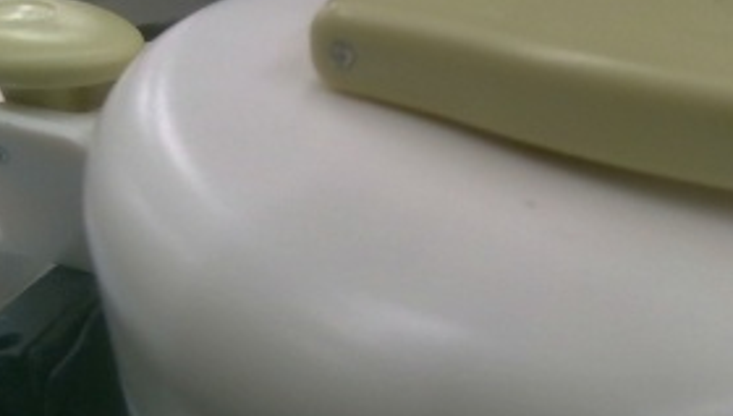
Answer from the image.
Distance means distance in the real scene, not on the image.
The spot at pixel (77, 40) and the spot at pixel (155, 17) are 1.61 m apart.
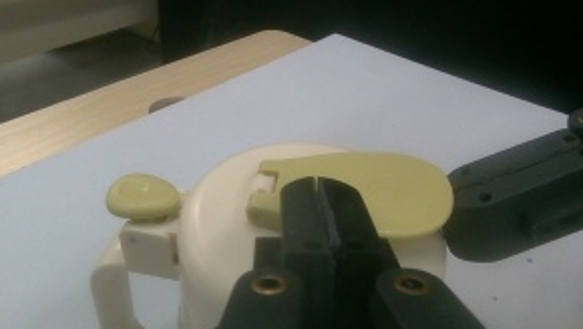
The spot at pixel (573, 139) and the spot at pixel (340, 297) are 0.09 m apart.
